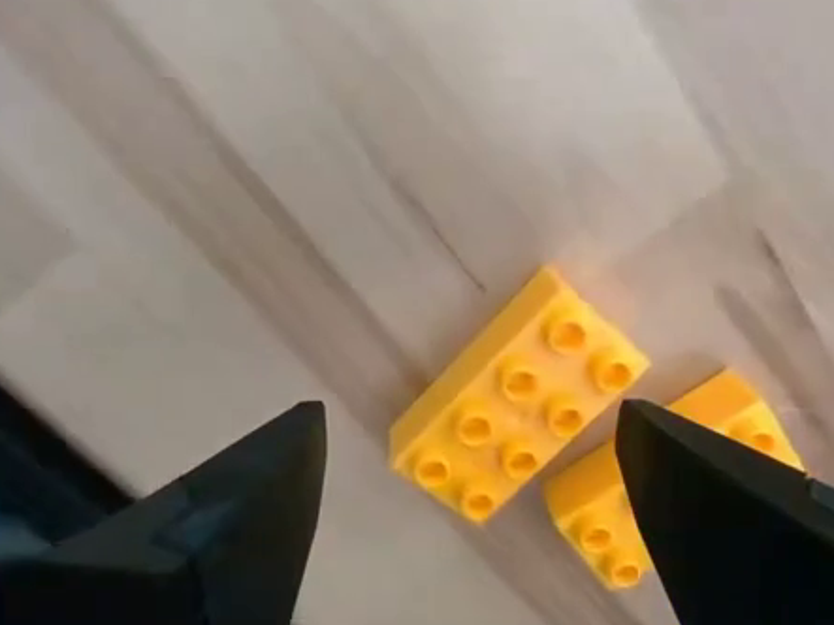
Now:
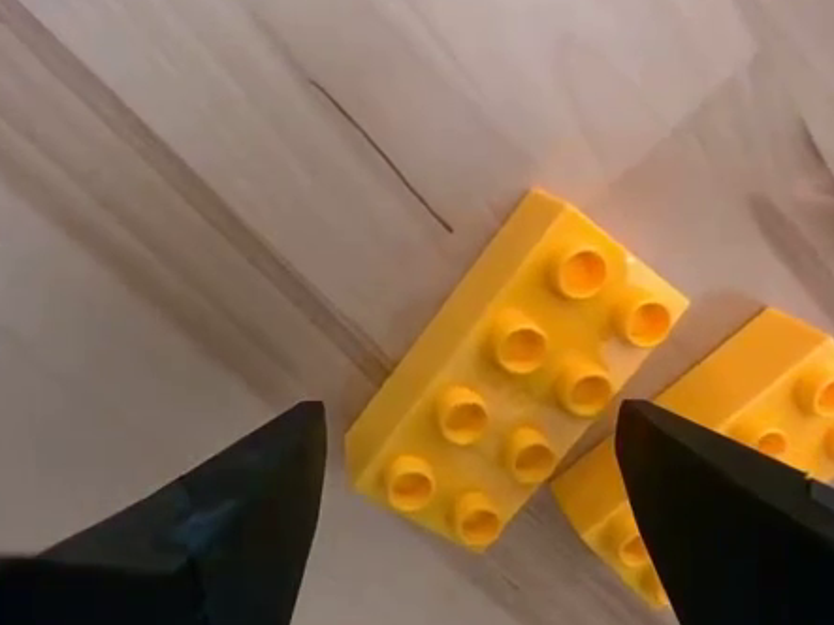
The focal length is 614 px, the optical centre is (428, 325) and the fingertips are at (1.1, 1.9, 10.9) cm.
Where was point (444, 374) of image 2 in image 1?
[465, 393]
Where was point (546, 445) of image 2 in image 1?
[533, 454]
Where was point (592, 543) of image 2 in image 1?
[562, 529]
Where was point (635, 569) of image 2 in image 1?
[595, 554]
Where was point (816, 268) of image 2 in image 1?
[770, 344]
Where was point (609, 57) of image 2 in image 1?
[611, 175]
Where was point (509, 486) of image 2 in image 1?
[503, 479]
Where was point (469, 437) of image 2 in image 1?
[477, 442]
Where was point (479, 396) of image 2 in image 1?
[487, 413]
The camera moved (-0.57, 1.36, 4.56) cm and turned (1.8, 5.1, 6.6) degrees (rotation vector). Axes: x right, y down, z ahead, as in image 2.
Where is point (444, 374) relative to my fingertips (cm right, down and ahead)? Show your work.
Same point in image 1: (465, 393)
Lens distortion: small
Corrected for the turn = (465, 393) rotated by (-1.8, -5.1, -6.6) degrees = (419, 411)
Parallax in y = 411 − 374 = 37 px
Pixels from centre = 411 − 325 = 86 px
Depth = (focal length × move down − pixels from centre × move ahead) ÷ parallax = (614 × 1.36 − 86 × 4.56) ÷ 37 = (835.04 − 392.16) ÷ 37 = 442.88 ÷ 37 = 12.0 cm
Right of the camera = (x − centre x) × depth ÷ focal length = (444 − 428) × 12.0 ÷ 614 = 0.3 cm
Down from the camera = (y − centre y) × depth ÷ focal length = (374 − 325) × 12.0 ÷ 614 = 1.0 cm
From the fingertips = (right, down, depth) − fingertips = (0.3, 1.0, 12.0) − (1.1, 1.9, 10.9) = (-0.8, -0.9, 1.1) cm
Would closing now pinch that exact spot? maybe
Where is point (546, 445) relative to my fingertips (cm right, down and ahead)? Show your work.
Same point in image 1: (533, 454)
Lens distortion: small
Corrected for the turn = (533, 454) rotated by (-1.8, -5.1, -6.6) degrees = (493, 463)
Parallax in x = 493 − 546 = -53 px
Pixels from centre = 493 − 428 = 65 px
Depth = (focal length × move right − pixels from centre × move ahead) ÷ parallax = (614 × (-0.57) − 65 × 4.56) ÷ (-53) = (-349.98 − 296.4) ÷ (-53) = -646.38 ÷ (-53) = 12.2 cm
Right of the camera = (x − centre x) × depth ÷ focal length = (546 − 428) × 12.2 ÷ 614 = 2.3 cm
Down from the camera = (y − centre y) × depth ÷ focal length = (445 − 325) × 12.2 ÷ 614 = 2.4 cm
From the fingertips = (right, down, depth) − fingertips = (2.3, 2.4, 12.2) − (1.1, 1.9, 10.9) = (1.2, 0.5, 1.3) cm
Would closing now pinch that exact spot? maybe
